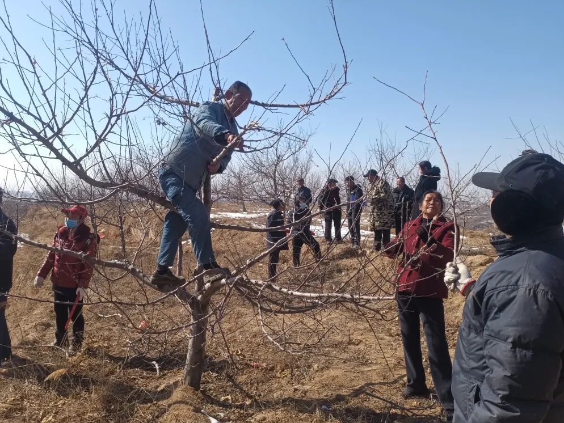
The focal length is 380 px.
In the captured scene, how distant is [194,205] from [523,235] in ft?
6.11

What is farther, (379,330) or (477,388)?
(379,330)

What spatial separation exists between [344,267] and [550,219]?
7.06m

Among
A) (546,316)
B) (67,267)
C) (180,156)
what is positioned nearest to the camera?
(546,316)

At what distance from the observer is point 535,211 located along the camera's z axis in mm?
1334

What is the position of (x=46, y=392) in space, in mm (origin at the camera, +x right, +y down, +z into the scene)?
(-2258, 1730, 3570)

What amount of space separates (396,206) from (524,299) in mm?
5959

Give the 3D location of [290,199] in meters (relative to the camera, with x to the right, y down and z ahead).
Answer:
(0.10, -0.13, 4.25)

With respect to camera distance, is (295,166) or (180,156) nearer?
(180,156)

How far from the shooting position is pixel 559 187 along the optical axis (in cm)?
132

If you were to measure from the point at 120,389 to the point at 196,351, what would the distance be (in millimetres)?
962

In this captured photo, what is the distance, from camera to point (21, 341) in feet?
15.4

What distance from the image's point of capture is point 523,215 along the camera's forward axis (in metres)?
1.35

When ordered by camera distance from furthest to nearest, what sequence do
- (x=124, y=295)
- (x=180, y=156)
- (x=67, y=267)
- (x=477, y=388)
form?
(x=124, y=295) > (x=67, y=267) > (x=180, y=156) > (x=477, y=388)

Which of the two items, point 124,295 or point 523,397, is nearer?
point 523,397

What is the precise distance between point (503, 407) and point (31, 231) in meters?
14.9

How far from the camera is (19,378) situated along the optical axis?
12.5 ft

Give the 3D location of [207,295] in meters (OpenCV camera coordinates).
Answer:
(-0.60, 0.68, 3.02)

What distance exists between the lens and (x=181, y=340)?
2923mm

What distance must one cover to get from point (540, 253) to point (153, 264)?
7070 mm

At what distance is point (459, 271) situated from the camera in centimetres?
222

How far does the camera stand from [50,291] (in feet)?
25.1

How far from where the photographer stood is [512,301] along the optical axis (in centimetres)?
126
